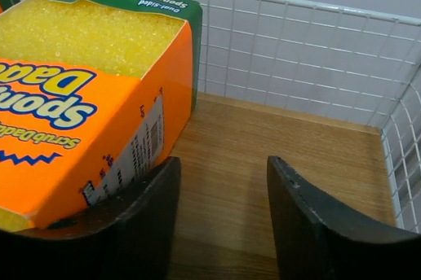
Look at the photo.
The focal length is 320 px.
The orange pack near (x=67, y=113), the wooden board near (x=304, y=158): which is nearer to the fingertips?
the wooden board
